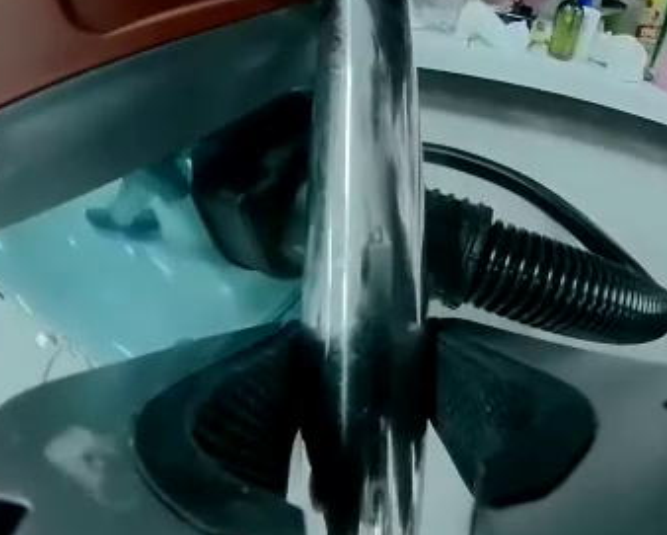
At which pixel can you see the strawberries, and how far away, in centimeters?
This photo doesn't show any strawberries.
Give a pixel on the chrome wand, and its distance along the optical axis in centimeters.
356,149, 8.6 cm
